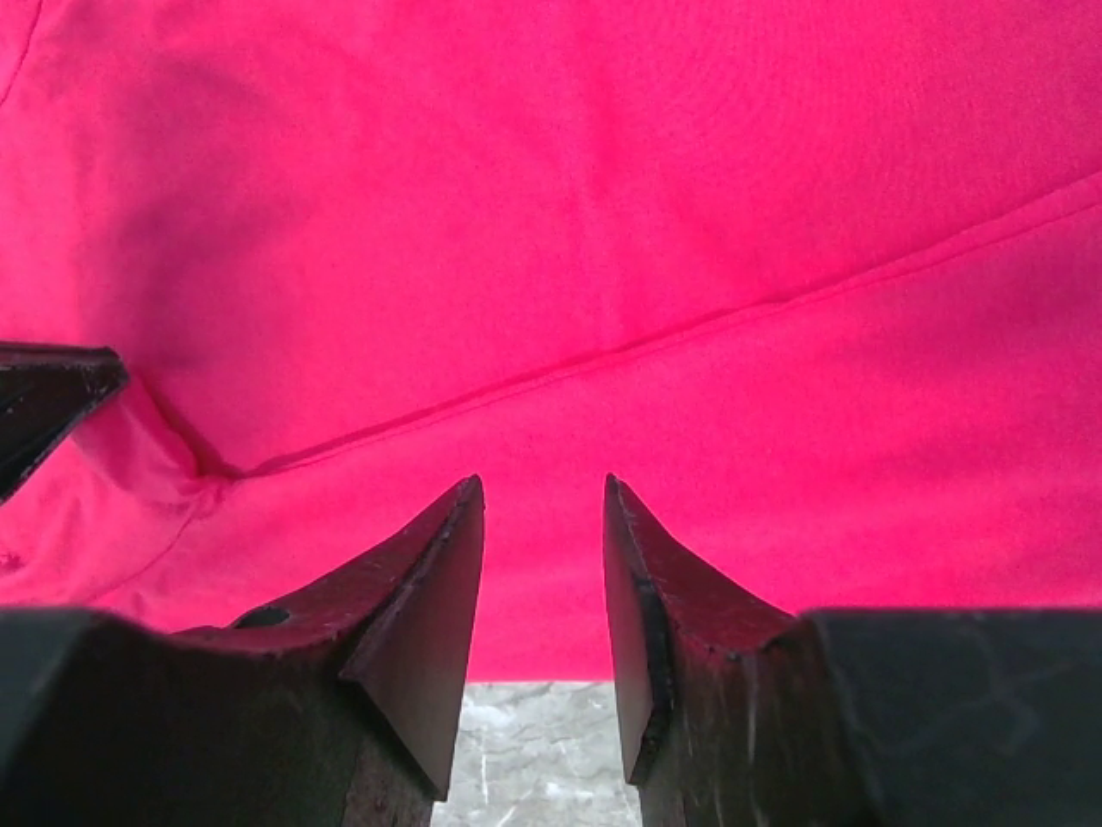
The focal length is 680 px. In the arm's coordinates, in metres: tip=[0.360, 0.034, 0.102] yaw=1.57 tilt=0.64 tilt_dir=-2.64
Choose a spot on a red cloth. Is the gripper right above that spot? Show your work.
Red cloth: at (755, 259)
Going straight down, the gripper lands at: (642, 385)
Error right in the picture ~ 0.033 m
Error up in the picture ~ 0.043 m
Picture right, in the arm's axes = (cos(yaw), sin(yaw)) = (cos(1.57), sin(1.57)) = (0.001, 1.000)
Picture up, in the arm's axes = (-sin(yaw), cos(yaw)) = (-1.000, 0.001)
Move = error right * picture right + error up * picture up = 0.033 * (0.001, 1.000) + 0.043 * (-1.000, 0.001) = (-0.043, 0.033) m
Goal = tip + move = (0.360, 0.034) + (-0.043, 0.033) = (0.317, 0.067) m
Distance to move = sqrt((-0.043)**2 + 0.033**2) = 0.054 m
Lined up (within 0.02 m)? 0.054 >= 0.02, so no
